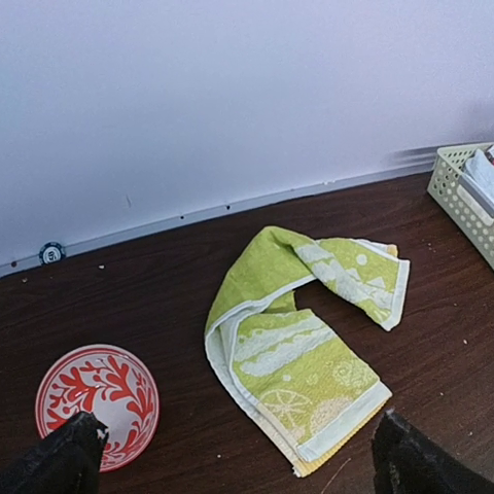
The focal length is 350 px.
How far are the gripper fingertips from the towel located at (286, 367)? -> roughly 25.0 centimeters
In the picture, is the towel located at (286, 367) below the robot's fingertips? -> no
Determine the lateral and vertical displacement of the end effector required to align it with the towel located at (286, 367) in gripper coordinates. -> 5.1 centimeters to the right, 15.0 centimeters down
